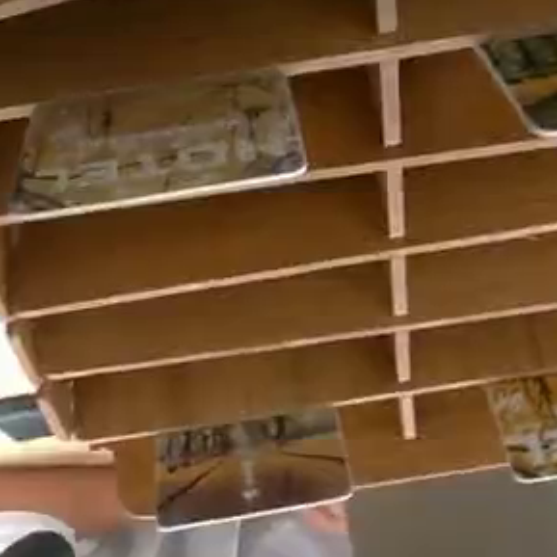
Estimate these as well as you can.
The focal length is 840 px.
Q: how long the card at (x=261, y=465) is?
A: 5.4 centimeters
